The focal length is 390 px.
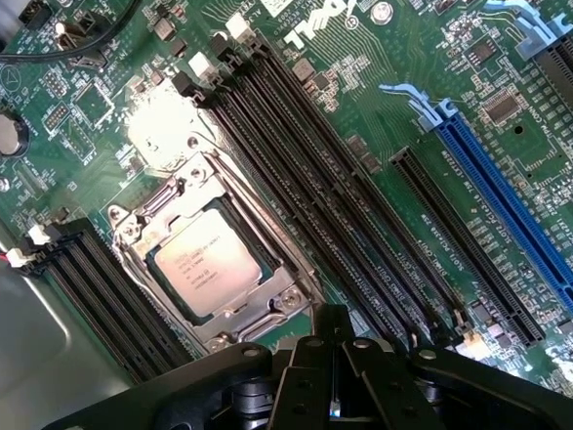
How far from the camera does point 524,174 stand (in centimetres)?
14.1

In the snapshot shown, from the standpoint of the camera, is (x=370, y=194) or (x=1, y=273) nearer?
(x=370, y=194)

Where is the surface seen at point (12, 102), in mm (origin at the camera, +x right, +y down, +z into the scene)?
(-137, -57, 194)

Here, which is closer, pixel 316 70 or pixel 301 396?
pixel 301 396

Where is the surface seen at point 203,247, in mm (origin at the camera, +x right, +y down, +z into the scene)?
(-37, 15, 173)

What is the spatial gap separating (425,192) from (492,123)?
1.39 inches

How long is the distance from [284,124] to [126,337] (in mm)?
137

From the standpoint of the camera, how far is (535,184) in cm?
14.1

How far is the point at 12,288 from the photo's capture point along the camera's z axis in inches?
7.74

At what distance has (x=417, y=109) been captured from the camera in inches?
5.75

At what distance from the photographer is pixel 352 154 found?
0.508 feet

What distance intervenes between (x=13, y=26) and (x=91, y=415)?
211 millimetres

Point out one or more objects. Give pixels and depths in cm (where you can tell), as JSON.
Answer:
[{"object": "green motherboard", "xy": [374, 95]}, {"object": "processor socket", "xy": [213, 261], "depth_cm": 17.3}]

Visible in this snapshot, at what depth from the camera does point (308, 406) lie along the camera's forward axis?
78 millimetres

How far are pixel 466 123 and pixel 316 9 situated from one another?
72 mm

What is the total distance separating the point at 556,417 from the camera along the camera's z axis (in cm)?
7.4

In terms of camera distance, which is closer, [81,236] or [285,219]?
[285,219]

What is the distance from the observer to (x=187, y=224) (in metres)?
0.174
